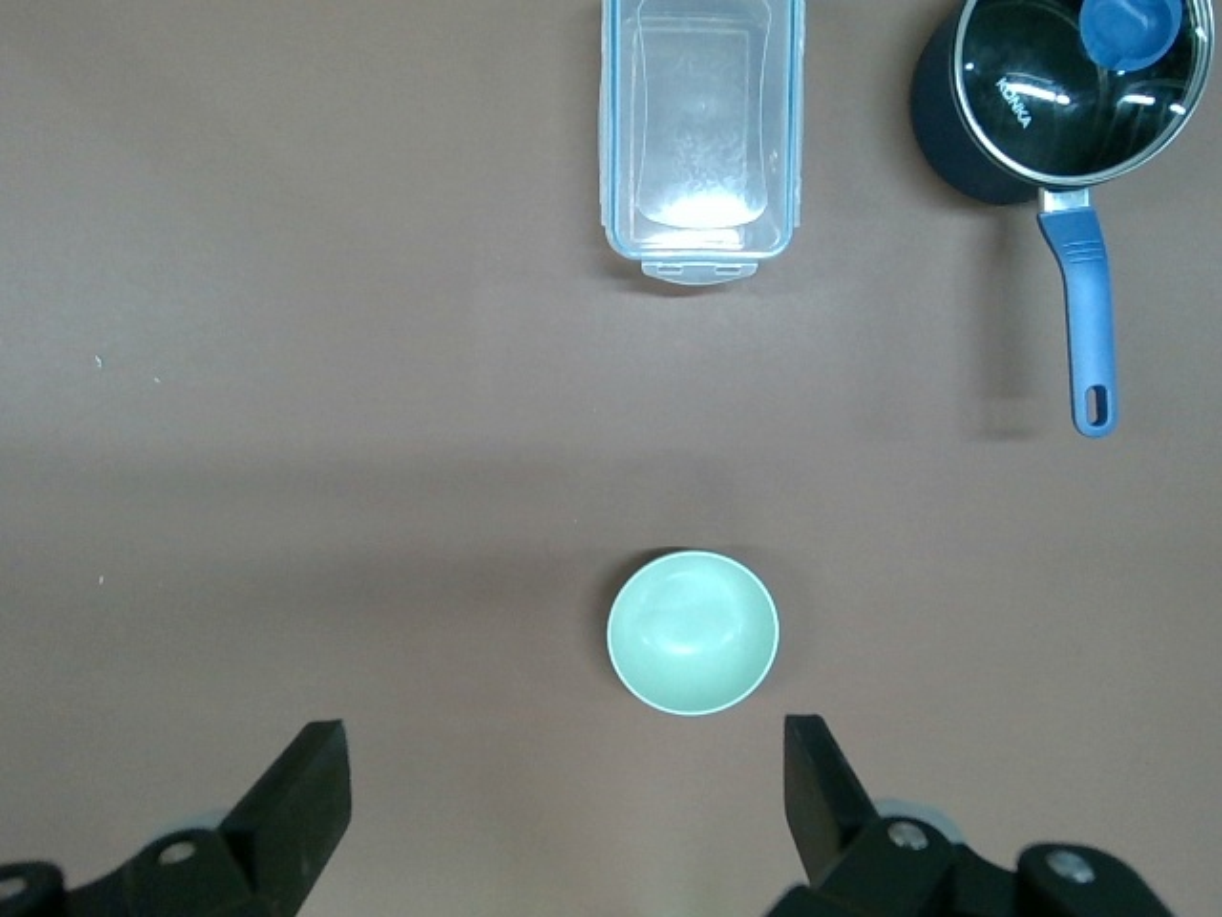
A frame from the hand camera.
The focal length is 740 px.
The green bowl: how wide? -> about 13.6 cm
